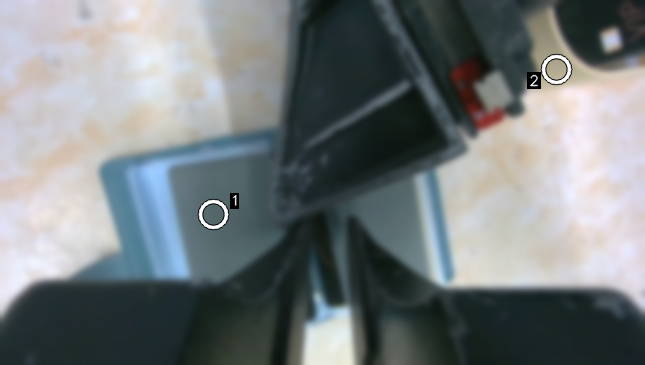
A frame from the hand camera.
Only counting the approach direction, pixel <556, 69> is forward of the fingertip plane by 7.0 cm.
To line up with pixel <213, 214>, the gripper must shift left.
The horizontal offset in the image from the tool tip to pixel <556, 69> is 11.6 cm to the right.
